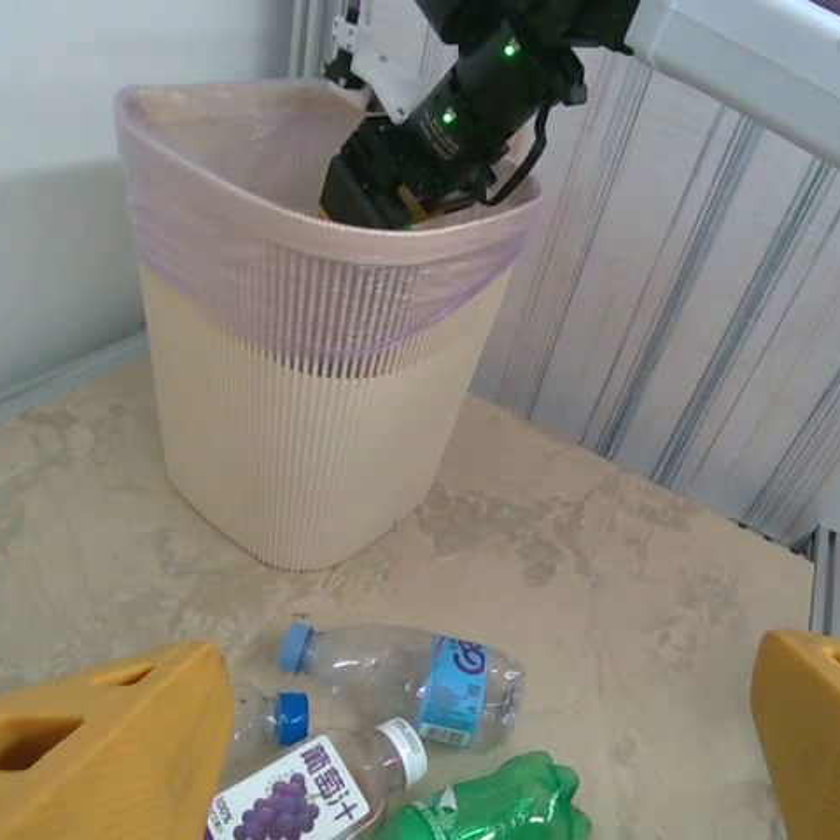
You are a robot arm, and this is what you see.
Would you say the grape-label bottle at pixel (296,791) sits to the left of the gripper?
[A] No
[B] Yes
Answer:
B
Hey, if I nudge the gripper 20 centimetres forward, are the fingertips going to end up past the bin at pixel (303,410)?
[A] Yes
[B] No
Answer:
B
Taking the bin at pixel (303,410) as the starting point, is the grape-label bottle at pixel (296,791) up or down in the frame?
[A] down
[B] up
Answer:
A
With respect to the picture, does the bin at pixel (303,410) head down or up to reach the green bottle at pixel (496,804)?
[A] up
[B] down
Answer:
B
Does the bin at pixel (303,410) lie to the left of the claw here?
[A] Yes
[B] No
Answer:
A
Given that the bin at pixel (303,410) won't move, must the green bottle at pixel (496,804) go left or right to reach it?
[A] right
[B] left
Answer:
B
